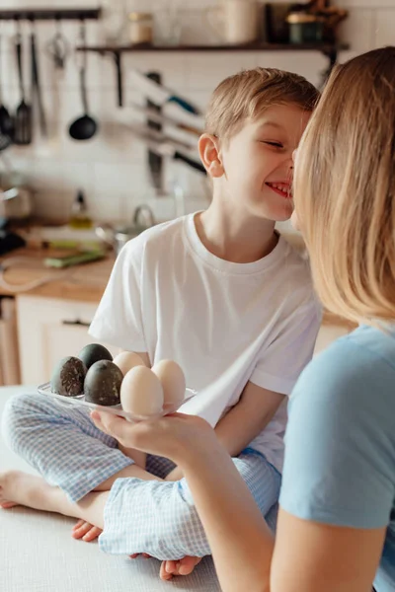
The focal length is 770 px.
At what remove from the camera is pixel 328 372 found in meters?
0.78

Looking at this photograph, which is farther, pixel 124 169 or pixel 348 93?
pixel 124 169

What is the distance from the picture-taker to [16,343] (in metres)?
2.48

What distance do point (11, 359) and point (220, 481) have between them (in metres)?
1.65

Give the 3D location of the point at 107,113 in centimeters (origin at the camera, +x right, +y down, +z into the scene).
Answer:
(-33, -66, 279)

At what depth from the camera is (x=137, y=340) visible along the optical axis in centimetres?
155

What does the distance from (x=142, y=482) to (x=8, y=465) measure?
14.0 inches

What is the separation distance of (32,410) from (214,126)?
25.9 inches

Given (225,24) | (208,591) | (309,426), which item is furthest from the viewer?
(225,24)

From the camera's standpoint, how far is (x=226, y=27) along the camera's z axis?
98.8 inches

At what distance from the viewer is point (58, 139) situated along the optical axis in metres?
2.90

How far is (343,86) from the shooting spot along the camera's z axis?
0.86 metres

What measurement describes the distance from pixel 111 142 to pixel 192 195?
0.37 m

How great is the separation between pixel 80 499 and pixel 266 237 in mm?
609

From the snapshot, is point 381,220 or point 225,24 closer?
point 381,220

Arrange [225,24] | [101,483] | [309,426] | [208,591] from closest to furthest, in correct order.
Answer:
[309,426] → [208,591] → [101,483] → [225,24]

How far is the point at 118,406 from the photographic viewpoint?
1148 millimetres

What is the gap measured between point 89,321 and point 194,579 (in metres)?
1.24

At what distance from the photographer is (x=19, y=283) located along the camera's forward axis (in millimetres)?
2395

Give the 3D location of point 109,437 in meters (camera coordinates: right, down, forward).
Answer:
(-0.18, 0.29, 1.56)

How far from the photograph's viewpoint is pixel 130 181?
112 inches

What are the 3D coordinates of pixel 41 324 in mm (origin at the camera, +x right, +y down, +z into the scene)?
(-485, 88, 2406)

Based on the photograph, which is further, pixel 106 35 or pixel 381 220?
pixel 106 35
